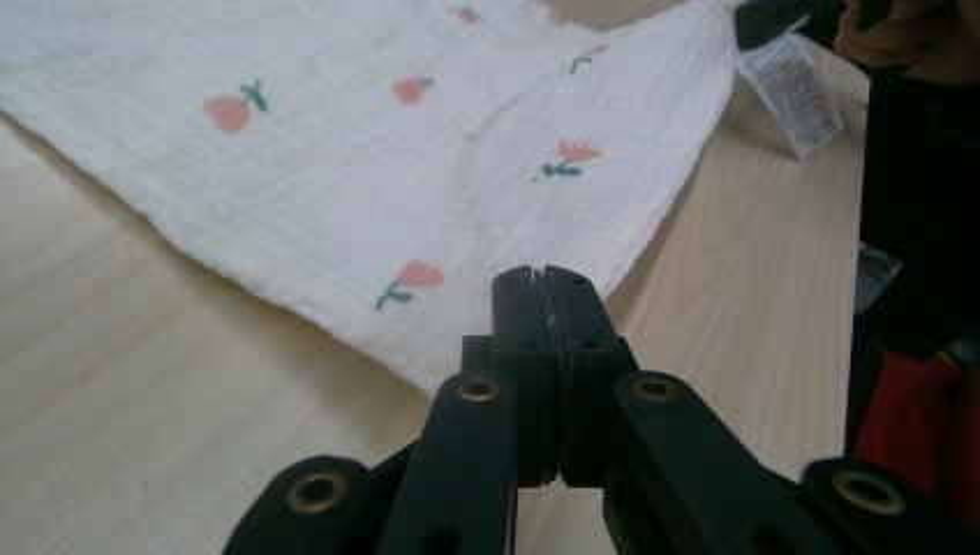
### Out of the cloth @ [375, 151] and the white care label, which one is the farther away?
[1] the cloth
[2] the white care label
[2] the white care label

### Does a 0.06 m opening suffice to grasp the white care label across its width?
[1] Yes
[2] No
[1] Yes

